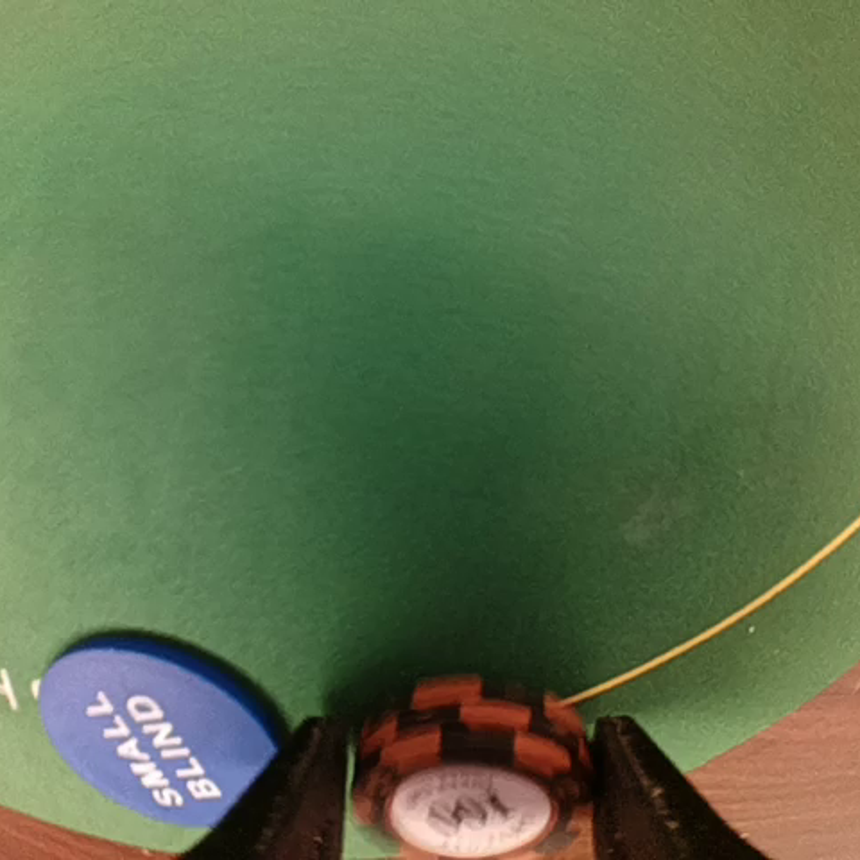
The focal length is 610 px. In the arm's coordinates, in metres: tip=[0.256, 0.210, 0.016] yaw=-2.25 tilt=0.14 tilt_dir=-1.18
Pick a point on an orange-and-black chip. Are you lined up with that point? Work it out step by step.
Orange-and-black chip: at (472, 780)
Spot straight below the gripper: (468, 751)
Gap right in the image ≈ 0.000 m
Gap up in the image ≈ 0.010 m (measured parallel to the ground, though from here the point appears below the landing spot)
Image right, in the arm's axes = (cos(yaw), sin(yaw)) = (cos(-2.25), sin(-2.25)) = (-0.628, -0.778)
Image up, in the arm's axes = (-sin(yaw), cos(yaw)) = (0.778, -0.628)
Move = gap right · image right + gap up · image up = 0.000 · (-0.628, -0.778) + 0.010 · (0.778, -0.628) = (0.008, -0.006) m
New position = tip + move = (0.256, 0.210) + (0.008, -0.006) = (0.264, 0.204) m
Distance to move = √(0.008² + (-0.006)²) = 0.010 m
Lined up (within 0.02 m)? 0.010 < 0.02, so yes
